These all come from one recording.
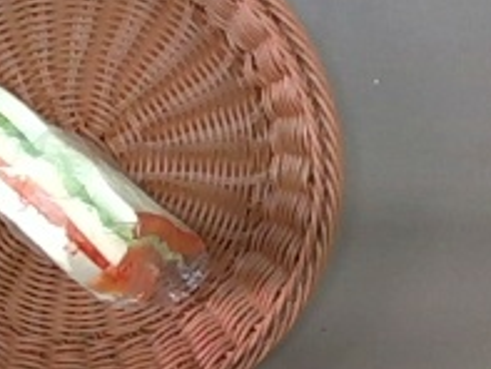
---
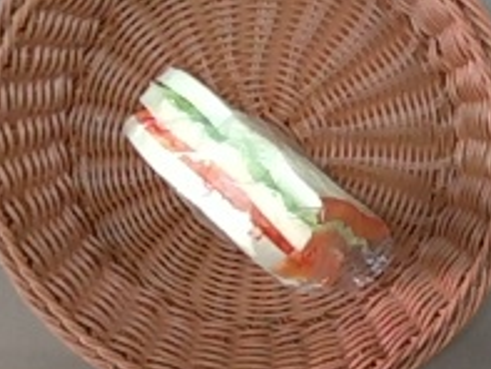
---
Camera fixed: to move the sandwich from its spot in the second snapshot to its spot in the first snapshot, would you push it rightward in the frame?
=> no
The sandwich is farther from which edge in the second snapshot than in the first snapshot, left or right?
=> left
